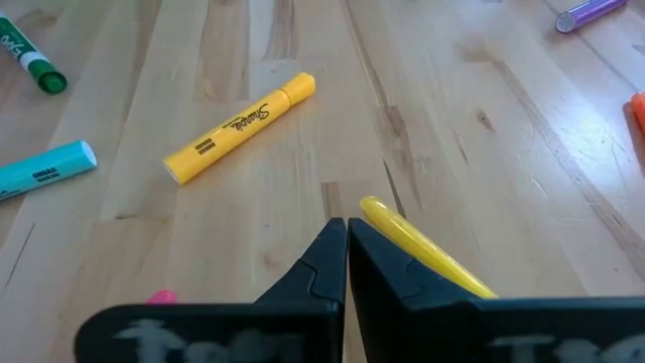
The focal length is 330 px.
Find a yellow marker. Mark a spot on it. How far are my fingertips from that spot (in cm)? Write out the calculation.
Where the fingertips would meet: pixel (352, 234), depth ≈ 10.9 cm
Yellow marker: pixel (212, 146), depth ≈ 20.4 cm
Forward = object depth − fingertip depth = 20.4 − 10.9 = 9.5 cm
Right of the fingertips ≈ -7.8 cm
Down from the fingertips ≈ -3.8 cm
Total distance = √(forward² + right² + down²) = √(9.5² + (-7.8)² + (-3.8)²) = 12.9 cm
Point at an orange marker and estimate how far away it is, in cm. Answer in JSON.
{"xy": [639, 97], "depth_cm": 25.1}
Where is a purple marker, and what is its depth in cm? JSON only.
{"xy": [576, 20], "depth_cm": 30.4}
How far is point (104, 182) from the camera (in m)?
0.203
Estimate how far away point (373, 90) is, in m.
0.258
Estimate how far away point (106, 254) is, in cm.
17.7
